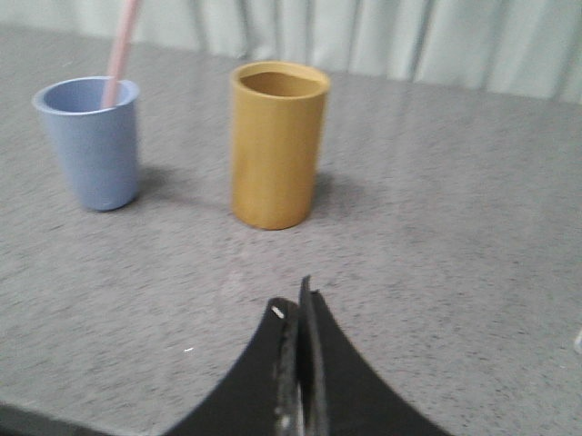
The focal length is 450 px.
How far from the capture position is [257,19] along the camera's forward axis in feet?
2.425

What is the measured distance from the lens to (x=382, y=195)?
473 millimetres

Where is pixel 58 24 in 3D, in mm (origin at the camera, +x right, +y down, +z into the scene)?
(-428, -343, 843)

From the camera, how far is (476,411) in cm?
28.2

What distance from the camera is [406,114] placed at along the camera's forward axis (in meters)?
0.638

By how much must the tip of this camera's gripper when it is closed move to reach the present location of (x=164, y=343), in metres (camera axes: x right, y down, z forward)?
(-0.089, 0.062, 0.195)

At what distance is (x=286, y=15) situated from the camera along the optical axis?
728 mm

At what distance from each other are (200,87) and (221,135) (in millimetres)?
155

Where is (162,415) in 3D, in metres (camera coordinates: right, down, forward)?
(-0.075, 0.125, 0.271)

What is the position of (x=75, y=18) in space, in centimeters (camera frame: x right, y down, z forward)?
(-39.1, -34.7, 83.0)

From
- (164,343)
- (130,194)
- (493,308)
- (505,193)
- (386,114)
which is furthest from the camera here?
(386,114)

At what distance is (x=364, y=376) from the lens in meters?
0.077

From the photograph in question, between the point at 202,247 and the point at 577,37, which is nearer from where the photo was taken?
the point at 202,247

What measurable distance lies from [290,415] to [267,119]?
11.58 inches

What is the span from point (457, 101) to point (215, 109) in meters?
0.365

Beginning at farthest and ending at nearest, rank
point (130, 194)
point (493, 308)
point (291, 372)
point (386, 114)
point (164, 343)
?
point (386, 114) > point (130, 194) > point (493, 308) > point (164, 343) > point (291, 372)

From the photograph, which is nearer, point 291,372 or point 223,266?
point 291,372

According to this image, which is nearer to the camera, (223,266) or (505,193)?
(223,266)

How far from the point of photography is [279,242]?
403mm

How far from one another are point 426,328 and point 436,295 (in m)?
0.037

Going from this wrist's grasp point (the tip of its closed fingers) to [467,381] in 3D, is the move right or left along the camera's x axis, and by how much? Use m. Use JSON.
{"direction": "right", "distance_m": 0.116}

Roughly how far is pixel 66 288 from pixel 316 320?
0.309 metres

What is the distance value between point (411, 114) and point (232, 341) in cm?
44.8

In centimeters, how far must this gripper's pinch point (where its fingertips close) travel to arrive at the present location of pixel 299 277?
25.4

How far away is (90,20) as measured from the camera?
824mm

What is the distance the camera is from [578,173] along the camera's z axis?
53.1 cm

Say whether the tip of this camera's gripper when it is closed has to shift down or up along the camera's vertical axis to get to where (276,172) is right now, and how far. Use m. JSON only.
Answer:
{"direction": "up", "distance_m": 0.062}
